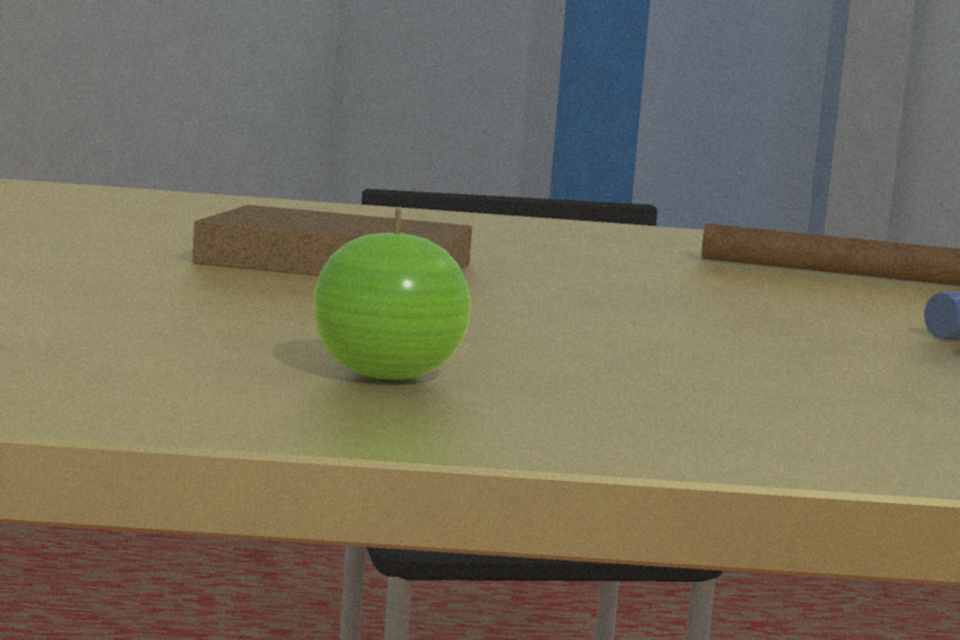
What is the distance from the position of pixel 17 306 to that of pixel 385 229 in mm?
257

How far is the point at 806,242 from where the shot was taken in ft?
3.626

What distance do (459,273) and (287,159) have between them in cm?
402.2

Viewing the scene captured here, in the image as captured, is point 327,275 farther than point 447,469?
Yes

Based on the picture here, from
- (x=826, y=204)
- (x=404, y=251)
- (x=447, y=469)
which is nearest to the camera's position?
(x=447, y=469)

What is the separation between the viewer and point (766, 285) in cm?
103.2

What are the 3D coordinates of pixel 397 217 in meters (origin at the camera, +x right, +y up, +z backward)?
(-0.033, 0.042, -0.664)

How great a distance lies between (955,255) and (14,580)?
237.3 centimetres

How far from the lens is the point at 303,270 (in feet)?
3.055

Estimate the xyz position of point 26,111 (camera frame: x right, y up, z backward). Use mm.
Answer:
(-1056, 485, -3816)

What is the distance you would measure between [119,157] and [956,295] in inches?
135.39

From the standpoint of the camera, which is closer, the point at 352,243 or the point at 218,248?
the point at 352,243

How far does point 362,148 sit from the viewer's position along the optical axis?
4.713 metres

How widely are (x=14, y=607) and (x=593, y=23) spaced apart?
171.3cm

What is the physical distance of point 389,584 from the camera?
194.3cm

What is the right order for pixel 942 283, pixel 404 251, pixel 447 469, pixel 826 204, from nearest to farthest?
pixel 447 469
pixel 404 251
pixel 942 283
pixel 826 204

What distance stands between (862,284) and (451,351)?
0.486 m

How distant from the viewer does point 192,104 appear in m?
4.272

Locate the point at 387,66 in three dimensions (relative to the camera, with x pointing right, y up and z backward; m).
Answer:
(-0.262, 0.717, -4.635)

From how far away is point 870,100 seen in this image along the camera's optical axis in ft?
12.372

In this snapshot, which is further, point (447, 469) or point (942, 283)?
point (942, 283)

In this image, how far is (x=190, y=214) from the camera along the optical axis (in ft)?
3.838

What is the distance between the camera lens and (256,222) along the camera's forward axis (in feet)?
3.116
